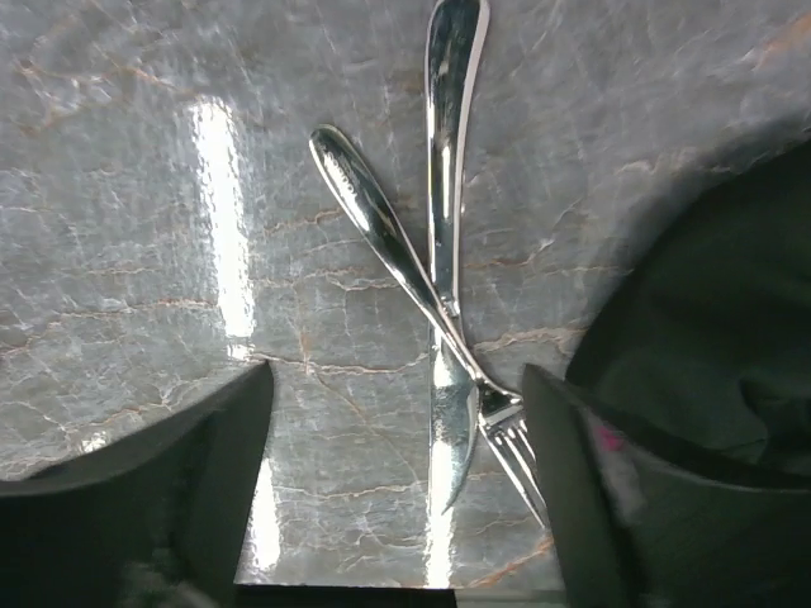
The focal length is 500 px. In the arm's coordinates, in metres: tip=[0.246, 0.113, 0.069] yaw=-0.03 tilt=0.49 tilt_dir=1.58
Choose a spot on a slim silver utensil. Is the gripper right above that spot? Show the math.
Slim silver utensil: pixel (347, 176)
Going straight down, the gripper lands at: (400, 302)
Gap right in the picture ≈ -0.019 m
Gap up in the picture ≈ 0.051 m
Picture right, in the arm's axes = (cos(yaw), sin(yaw)) = (cos(-0.03), sin(-0.03)) = (1.000, -0.030)
Picture up, in the arm's axes = (-sin(yaw), cos(yaw)) = (0.030, 1.000)
Move = gap right × picture right + gap up × picture up = -0.019 × (1.000, -0.030) + 0.051 × (0.030, 1.000) = (-0.017, 0.052) m
New position = tip + move = (0.246, 0.113) + (-0.017, 0.052) = (0.229, 0.165) m
Distance to move = √((-0.017)² + 0.052²) = 0.055 m
Lined up (within 0.02 m)? 0.055 ≥ 0.02, so no
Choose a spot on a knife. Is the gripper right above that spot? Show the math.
Knife: pixel (458, 28)
Going straight down, the gripper lands at: (400, 302)
Gap right in the picture ≈ 0.021 m
Gap up in the picture ≈ 0.100 m
Picture right, in the arm's axes = (cos(yaw), sin(yaw)) = (cos(-0.03), sin(-0.03)) = (1.000, -0.030)
Picture up, in the arm's axes = (-sin(yaw), cos(yaw)) = (0.030, 1.000)
Move = gap right × picture right + gap up × picture up = 0.021 × (1.000, -0.030) + 0.100 × (0.030, 1.000) = (0.024, 0.099) m
New position = tip + move = (0.246, 0.113) + (0.024, 0.099) = (0.270, 0.212) m
Distance to move = √(0.024² + 0.099²) = 0.102 m
Lined up (within 0.02 m)? 0.102 ≥ 0.02, so no
